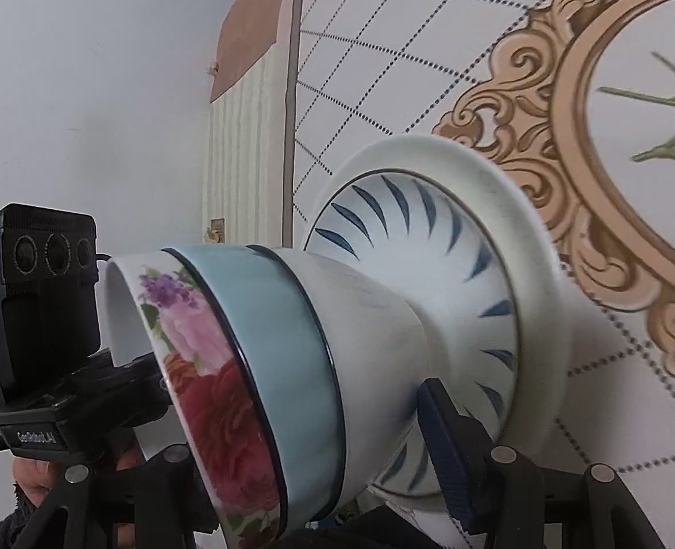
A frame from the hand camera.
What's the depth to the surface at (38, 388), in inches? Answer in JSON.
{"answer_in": 4.0}

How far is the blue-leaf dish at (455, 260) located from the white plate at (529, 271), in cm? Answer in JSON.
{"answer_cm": 5.4}

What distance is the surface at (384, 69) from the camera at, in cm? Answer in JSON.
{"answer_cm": 22.8}

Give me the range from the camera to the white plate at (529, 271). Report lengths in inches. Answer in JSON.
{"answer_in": 4.4}

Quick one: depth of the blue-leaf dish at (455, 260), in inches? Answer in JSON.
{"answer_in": 6.5}

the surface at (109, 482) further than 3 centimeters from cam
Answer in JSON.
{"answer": true}

